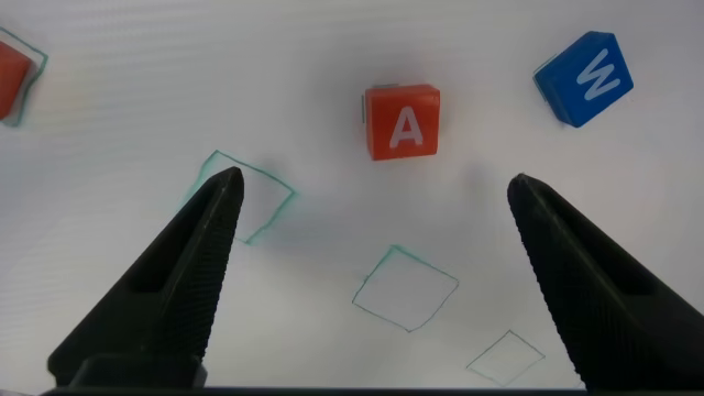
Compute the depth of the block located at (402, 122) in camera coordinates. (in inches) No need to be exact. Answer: 6 in
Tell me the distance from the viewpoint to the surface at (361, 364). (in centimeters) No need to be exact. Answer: 25 cm
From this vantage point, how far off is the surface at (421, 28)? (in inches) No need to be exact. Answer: 6 in
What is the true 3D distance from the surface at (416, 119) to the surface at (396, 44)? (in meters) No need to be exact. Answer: 0.03 m
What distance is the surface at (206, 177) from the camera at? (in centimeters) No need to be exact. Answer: 17 cm
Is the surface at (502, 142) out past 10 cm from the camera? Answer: Yes
